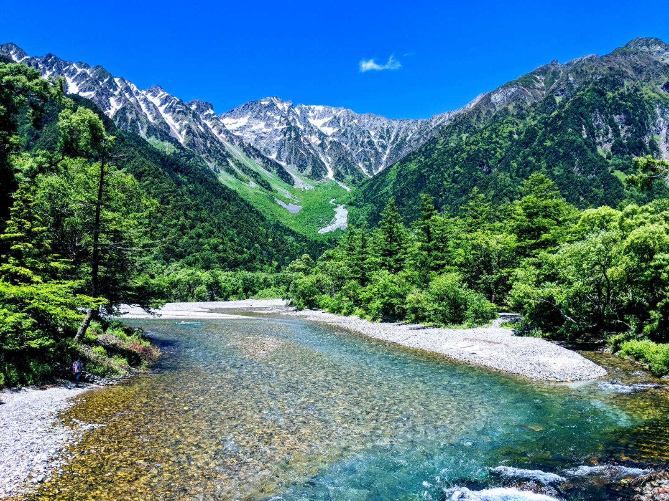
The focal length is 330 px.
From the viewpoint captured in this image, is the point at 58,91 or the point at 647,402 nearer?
the point at 647,402

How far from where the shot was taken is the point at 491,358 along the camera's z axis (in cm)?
2281

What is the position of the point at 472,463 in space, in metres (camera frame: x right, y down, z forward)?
(4.28, 6.63, 10.14)

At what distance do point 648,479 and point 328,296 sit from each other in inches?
2321

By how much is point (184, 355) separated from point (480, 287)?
3445cm

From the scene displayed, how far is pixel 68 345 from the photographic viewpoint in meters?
16.8

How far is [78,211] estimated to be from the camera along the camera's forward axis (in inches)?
777

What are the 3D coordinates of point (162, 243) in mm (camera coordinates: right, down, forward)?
(-12953, -551, 24594)

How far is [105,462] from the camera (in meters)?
9.58

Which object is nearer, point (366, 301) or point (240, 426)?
point (240, 426)

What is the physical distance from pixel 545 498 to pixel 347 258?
49.8m

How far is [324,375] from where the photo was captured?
67.6ft

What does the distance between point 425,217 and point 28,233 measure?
38478mm

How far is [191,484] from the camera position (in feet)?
28.9

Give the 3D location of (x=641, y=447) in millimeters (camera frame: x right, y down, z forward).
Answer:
(9709, 6233, 10328)

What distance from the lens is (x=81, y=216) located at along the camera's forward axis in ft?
65.7

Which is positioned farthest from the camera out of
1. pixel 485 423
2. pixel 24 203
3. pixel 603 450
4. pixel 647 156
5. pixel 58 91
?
pixel 58 91

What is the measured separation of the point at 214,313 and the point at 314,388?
5444 cm

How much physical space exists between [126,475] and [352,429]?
24.3 feet

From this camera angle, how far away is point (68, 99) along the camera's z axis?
103 feet

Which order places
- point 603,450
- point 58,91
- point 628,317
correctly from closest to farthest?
point 603,450 → point 628,317 → point 58,91

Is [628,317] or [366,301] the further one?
[366,301]

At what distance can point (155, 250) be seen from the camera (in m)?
22.4
